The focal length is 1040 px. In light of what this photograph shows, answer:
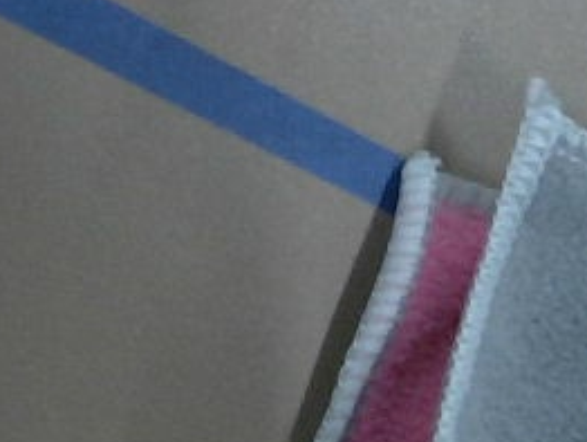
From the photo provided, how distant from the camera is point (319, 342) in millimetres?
178

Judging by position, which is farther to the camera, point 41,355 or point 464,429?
point 464,429

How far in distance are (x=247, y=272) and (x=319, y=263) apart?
0.01 m

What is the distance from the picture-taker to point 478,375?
0.19 meters

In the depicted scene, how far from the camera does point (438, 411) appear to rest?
181 mm

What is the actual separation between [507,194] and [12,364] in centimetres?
8.9

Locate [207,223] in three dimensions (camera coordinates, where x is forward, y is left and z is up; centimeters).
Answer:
(17.0, 1.4, 0.0)

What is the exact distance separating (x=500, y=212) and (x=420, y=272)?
0.061 feet

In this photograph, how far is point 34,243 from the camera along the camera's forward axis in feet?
0.52

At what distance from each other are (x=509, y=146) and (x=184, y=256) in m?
0.07

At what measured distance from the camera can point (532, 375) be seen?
0.622 ft

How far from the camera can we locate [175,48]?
6.60 inches

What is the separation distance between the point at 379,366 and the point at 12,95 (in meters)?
0.07

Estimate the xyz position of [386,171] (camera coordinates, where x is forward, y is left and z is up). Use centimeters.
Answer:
(18.3, -1.6, 0.9)

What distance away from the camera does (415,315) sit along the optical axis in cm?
18.1

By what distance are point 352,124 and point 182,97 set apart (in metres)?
0.03

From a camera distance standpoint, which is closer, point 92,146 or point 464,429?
point 92,146

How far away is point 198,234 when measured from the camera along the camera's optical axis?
0.17 metres

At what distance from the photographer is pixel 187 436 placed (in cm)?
16.9

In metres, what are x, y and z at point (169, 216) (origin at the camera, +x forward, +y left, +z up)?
(0.168, 0.020, 0.001)
